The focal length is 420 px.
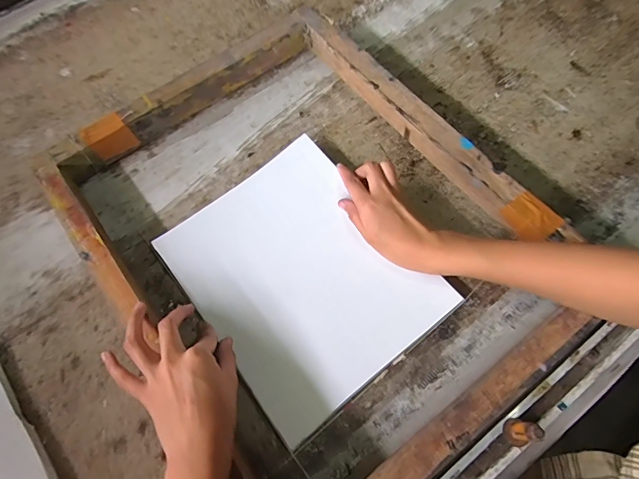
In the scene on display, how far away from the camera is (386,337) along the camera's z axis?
0.417 meters

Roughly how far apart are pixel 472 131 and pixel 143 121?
1.328 feet

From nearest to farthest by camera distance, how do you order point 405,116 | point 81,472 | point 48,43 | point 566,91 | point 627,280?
point 627,280
point 81,472
point 405,116
point 566,91
point 48,43

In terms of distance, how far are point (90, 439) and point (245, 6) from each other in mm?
604

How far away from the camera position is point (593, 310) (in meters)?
0.358

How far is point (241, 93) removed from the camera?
1.895ft

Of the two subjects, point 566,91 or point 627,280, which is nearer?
point 627,280

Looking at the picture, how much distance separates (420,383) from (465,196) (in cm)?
21.4

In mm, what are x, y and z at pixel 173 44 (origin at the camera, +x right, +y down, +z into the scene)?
(-212, -283, 615)

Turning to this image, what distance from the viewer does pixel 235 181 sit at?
1.710ft

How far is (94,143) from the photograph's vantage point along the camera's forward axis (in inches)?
19.46

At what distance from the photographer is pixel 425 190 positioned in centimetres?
49.8

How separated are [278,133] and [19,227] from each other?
0.335 m

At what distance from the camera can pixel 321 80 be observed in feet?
1.891

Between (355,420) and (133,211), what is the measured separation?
0.346 metres

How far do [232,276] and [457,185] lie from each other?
0.895 feet

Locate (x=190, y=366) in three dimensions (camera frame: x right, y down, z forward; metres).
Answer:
(-0.106, 0.104, 0.347)

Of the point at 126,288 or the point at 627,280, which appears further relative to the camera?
the point at 126,288

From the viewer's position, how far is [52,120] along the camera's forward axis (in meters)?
0.577

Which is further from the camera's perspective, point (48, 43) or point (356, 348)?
point (48, 43)

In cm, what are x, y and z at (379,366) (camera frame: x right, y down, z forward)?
(5.7, 12.2, 40.7)

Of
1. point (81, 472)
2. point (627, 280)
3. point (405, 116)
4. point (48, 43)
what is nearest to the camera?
point (627, 280)

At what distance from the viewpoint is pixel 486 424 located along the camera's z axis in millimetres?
350
